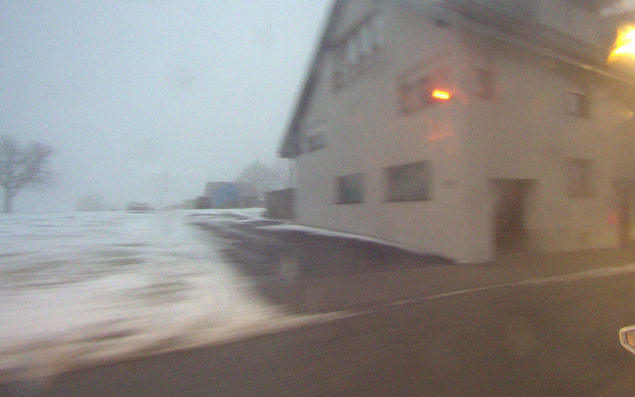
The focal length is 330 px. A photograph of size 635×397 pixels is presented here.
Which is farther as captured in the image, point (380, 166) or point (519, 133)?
point (380, 166)

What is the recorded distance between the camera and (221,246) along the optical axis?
9.91 meters

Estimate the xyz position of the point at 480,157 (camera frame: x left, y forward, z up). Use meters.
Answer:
(-4.20, 8.52, 1.10)

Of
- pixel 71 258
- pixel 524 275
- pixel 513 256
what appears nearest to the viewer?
pixel 71 258

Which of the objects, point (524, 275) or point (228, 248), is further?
point (228, 248)

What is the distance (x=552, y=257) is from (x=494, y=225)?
1.65 m

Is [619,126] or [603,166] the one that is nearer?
[603,166]

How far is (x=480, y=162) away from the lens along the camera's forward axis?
28.0ft

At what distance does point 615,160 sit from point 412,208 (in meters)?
9.47

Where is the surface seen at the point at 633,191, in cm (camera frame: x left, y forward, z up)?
(-1259, 1306, 37)

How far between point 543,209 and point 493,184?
6.51 feet

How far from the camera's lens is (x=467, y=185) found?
8285mm

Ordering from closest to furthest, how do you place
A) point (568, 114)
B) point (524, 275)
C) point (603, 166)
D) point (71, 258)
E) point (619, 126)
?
point (71, 258)
point (524, 275)
point (568, 114)
point (603, 166)
point (619, 126)

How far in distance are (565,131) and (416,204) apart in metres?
5.72

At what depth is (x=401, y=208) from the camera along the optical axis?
1035 centimetres

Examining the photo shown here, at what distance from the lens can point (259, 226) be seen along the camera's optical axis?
16701mm

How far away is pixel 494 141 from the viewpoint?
8846 millimetres

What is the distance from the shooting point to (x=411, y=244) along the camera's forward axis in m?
9.96

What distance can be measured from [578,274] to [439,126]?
4.63m

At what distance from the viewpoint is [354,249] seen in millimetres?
9576

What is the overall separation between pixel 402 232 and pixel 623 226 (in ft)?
33.0

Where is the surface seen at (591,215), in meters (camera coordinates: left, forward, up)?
(-9.46, 11.36, -0.49)

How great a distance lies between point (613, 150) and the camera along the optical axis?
12.7 meters
